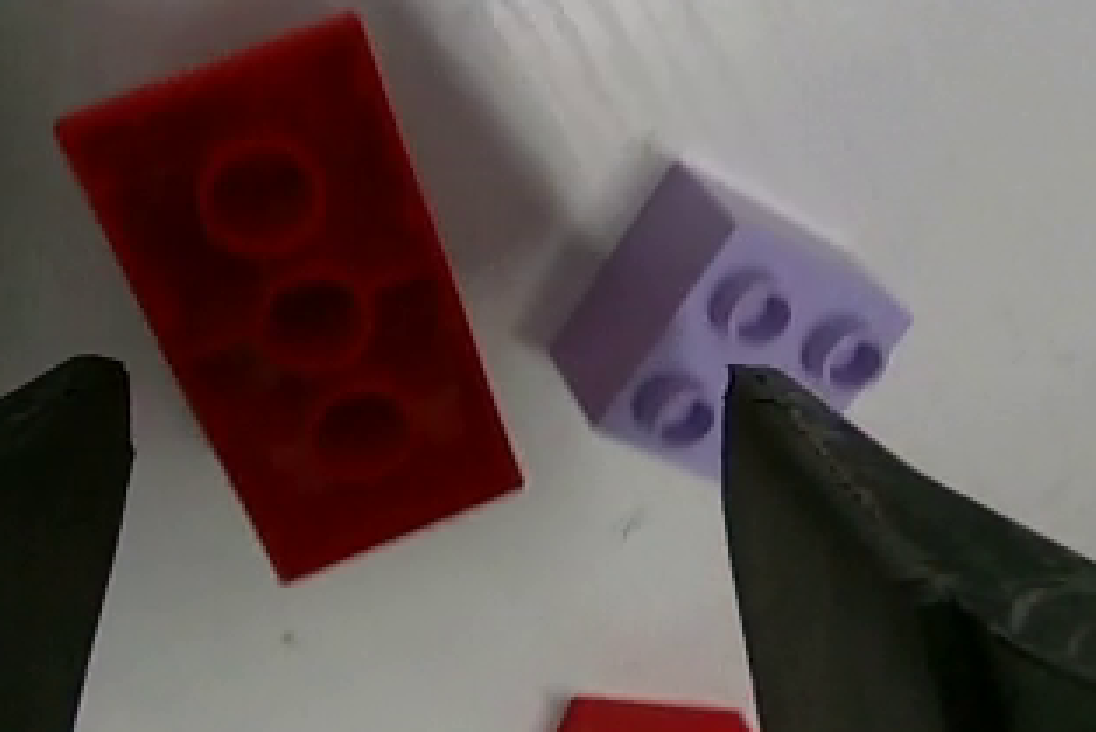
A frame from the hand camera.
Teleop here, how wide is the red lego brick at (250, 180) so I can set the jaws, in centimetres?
3.2 centimetres.
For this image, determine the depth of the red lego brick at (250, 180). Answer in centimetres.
14.2 centimetres.
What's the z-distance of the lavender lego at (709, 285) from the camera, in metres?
0.166 metres.
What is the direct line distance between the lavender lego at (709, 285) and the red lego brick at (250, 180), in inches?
2.3 inches.
